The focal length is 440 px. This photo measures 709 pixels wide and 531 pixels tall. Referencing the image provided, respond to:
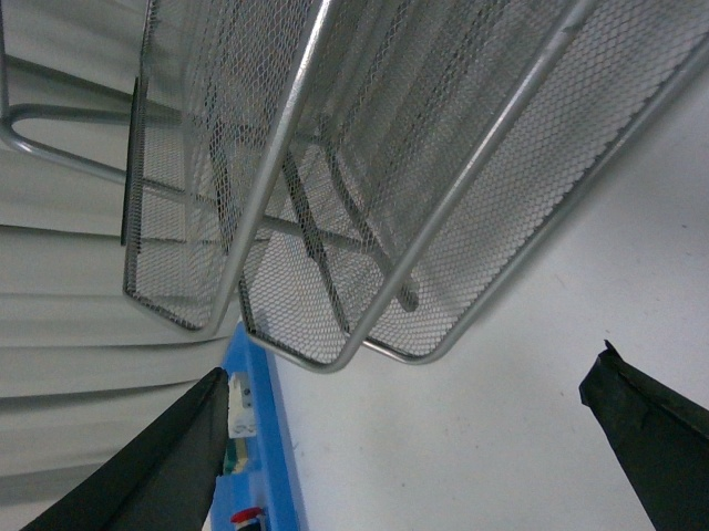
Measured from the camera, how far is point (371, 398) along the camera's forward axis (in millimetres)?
365

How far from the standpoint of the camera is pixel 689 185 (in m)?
0.178

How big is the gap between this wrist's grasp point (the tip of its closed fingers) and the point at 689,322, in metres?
0.145

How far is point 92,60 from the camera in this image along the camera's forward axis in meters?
0.365

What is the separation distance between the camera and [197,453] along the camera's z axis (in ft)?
0.273

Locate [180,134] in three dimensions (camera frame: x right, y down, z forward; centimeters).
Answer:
(-12.9, -10.1, 32.4)

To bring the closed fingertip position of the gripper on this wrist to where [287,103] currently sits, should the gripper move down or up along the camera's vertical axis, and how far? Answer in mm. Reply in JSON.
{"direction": "up", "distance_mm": 73}

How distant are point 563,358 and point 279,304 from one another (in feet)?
0.503

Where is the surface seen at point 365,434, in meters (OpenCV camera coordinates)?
(0.008, 0.137, 0.368)

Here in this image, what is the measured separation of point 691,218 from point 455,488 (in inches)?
7.82

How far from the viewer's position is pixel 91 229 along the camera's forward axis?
47.6cm

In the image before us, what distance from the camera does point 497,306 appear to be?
258 millimetres

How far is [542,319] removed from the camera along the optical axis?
23.2 centimetres

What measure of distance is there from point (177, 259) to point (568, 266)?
0.205 meters

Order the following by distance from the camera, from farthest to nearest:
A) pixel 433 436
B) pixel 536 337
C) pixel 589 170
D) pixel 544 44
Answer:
pixel 433 436, pixel 536 337, pixel 589 170, pixel 544 44

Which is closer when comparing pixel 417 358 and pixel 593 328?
pixel 593 328

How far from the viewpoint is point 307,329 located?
0.240 metres

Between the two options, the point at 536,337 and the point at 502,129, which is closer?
the point at 502,129

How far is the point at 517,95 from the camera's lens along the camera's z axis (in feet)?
0.445

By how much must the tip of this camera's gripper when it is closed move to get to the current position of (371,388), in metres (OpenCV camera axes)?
(0.006, 0.076, 0.266)

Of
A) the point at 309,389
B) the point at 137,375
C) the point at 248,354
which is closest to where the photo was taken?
the point at 309,389

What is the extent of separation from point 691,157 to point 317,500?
16.08 inches

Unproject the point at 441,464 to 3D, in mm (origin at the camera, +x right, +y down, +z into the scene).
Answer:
(56, 127, 287)

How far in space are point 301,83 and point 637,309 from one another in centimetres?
16.9

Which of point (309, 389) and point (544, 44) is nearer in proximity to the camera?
point (544, 44)

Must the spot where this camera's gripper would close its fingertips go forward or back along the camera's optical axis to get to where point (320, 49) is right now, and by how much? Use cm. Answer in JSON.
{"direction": "forward", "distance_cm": 2.2}

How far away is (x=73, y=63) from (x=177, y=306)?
0.278 m
